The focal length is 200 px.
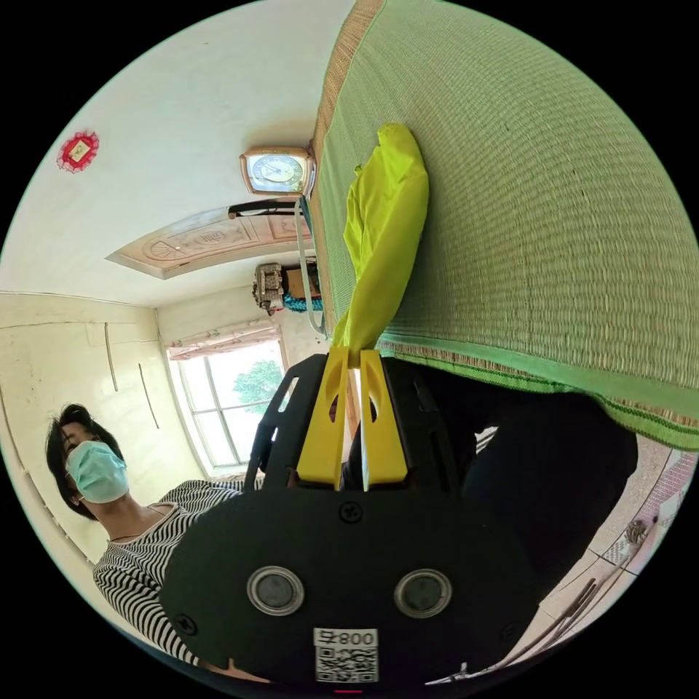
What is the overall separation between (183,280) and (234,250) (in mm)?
1040

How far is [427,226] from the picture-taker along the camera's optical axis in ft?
0.751

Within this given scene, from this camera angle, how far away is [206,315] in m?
3.230

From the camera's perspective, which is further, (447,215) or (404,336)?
(404,336)

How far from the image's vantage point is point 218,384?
3.746 metres

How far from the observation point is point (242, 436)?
4.098m

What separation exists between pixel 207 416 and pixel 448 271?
16.914 ft

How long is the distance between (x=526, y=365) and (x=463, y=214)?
16.5cm

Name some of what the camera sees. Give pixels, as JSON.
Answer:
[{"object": "mat", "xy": [525, 190]}, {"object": "window", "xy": [226, 407]}]

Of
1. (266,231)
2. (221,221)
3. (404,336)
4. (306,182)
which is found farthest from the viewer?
(266,231)

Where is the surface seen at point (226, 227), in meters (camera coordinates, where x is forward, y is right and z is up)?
(1.557, -1.241, 1.269)

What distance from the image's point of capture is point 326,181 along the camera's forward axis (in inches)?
27.07

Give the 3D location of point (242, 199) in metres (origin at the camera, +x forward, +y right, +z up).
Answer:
(1.143, -0.836, 1.192)

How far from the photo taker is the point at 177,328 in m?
3.118

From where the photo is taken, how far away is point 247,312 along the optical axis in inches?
134.84

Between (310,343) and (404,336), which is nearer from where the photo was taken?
(404,336)

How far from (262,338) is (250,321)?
1.293 feet

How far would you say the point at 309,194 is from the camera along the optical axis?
42.80 inches
